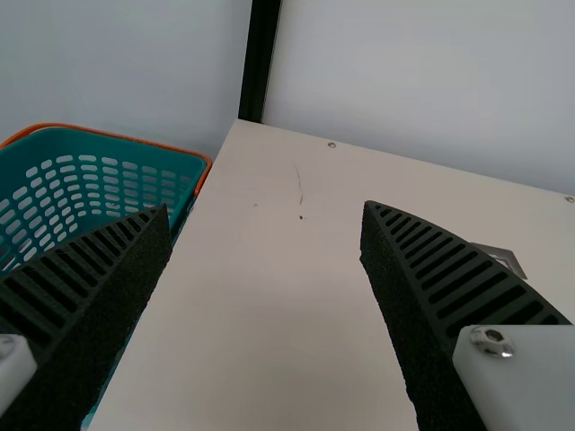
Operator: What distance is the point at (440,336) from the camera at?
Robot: Roughly 8 cm
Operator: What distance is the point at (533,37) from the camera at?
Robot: Roughly 52 cm
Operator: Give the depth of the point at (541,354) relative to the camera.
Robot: Roughly 6 cm
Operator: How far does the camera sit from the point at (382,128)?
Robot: Roughly 63 cm
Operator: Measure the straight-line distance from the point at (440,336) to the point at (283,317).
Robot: Roughly 26 cm
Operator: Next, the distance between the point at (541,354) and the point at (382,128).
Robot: Roughly 61 cm
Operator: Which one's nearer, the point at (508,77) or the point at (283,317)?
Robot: The point at (283,317)
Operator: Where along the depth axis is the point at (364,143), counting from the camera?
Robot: Roughly 65 cm
